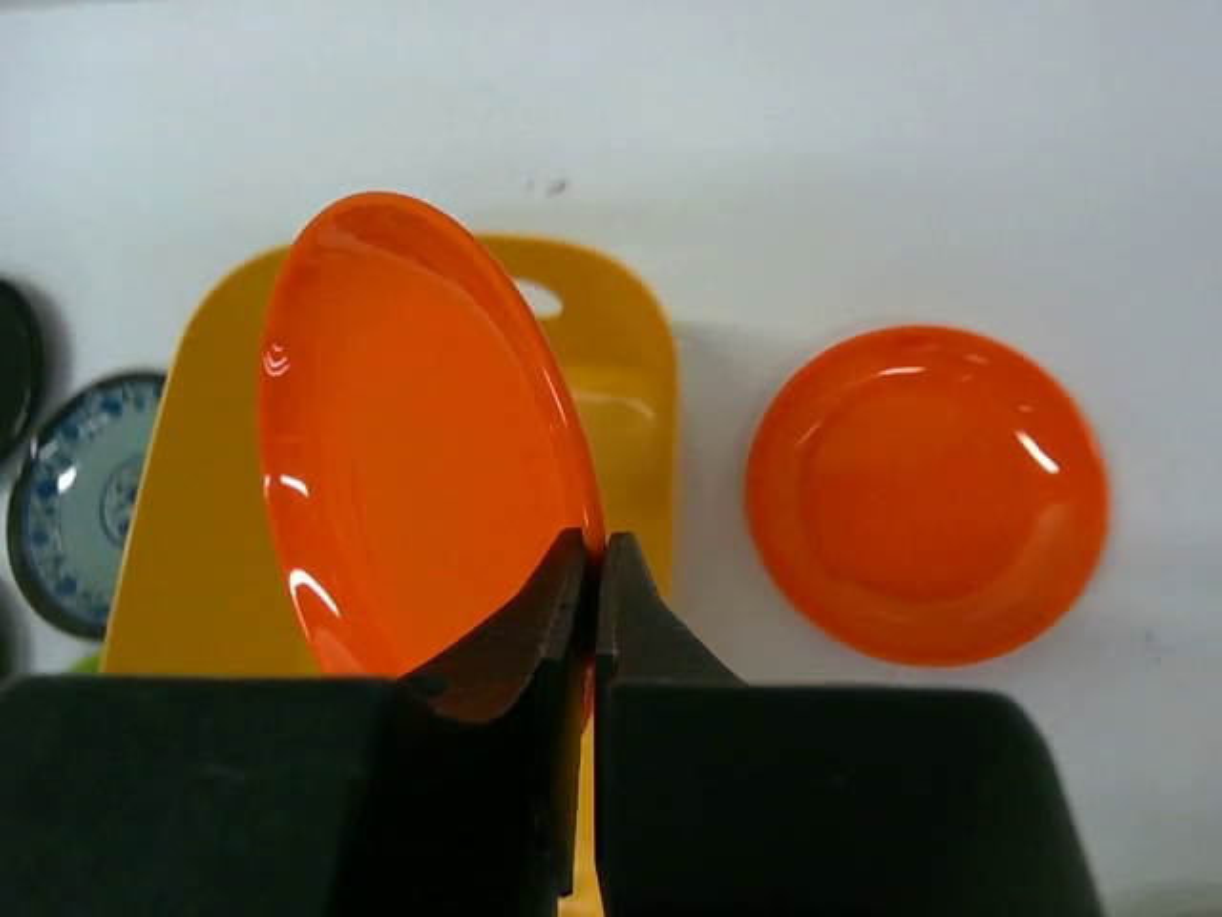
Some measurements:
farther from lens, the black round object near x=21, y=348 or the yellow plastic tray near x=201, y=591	black round object
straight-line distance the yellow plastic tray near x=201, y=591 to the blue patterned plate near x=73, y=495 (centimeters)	19
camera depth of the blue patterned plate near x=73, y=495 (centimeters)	43
